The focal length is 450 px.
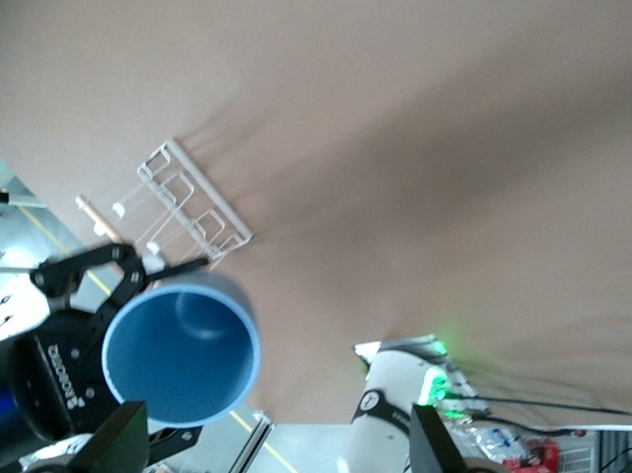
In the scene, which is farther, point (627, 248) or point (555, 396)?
point (555, 396)

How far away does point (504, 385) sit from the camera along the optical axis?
0.80m

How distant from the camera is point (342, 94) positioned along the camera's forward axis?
1.955 ft

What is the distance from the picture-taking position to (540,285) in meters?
0.64

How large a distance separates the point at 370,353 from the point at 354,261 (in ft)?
0.81

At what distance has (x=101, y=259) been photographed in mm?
297

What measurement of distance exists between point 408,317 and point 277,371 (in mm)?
492

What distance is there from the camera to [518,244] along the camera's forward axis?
615 millimetres

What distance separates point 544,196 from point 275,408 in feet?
3.35

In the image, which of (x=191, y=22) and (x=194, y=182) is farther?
(x=194, y=182)

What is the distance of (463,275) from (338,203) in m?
0.22

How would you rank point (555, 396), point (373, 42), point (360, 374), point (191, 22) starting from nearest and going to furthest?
1. point (373, 42)
2. point (191, 22)
3. point (555, 396)
4. point (360, 374)

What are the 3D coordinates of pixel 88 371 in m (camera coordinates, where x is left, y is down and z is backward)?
(0.137, 0.082, -0.267)

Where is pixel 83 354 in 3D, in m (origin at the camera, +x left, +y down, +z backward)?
(0.140, 0.071, -0.268)

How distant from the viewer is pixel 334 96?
60.2cm

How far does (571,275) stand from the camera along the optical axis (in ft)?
1.99

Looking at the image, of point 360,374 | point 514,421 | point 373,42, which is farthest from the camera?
point 360,374

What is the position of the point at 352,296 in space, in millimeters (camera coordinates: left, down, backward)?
(-67, 111, -840)

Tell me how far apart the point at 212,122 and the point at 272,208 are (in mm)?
174

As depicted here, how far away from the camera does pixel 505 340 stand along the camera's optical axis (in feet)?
2.41

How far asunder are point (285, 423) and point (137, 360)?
46.46 inches

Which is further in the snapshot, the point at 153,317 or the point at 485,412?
the point at 485,412

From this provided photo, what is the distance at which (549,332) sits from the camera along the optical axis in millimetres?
683
